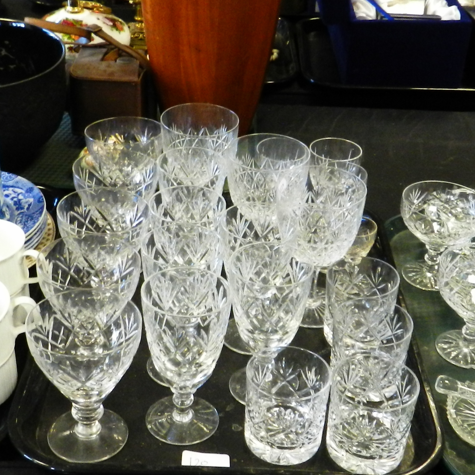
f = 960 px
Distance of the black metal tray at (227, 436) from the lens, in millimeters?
roughly 822 millimeters
